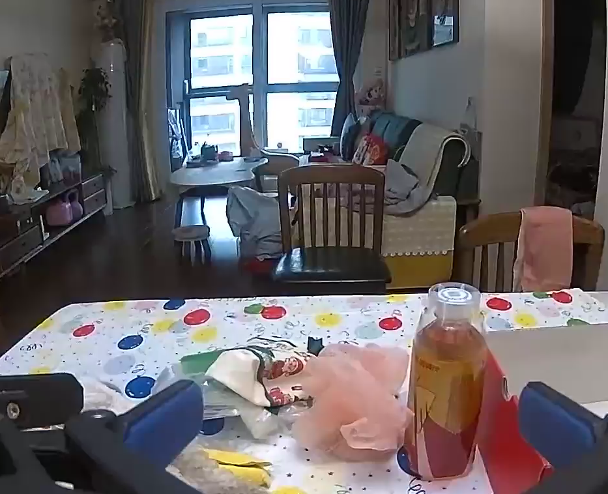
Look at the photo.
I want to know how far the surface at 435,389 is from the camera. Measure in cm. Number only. 37.8
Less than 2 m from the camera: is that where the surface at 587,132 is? No
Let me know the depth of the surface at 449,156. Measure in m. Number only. 2.177
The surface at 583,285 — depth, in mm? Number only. 1219
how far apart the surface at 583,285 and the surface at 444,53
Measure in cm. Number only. 193.1
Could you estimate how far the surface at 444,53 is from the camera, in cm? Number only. 266.9
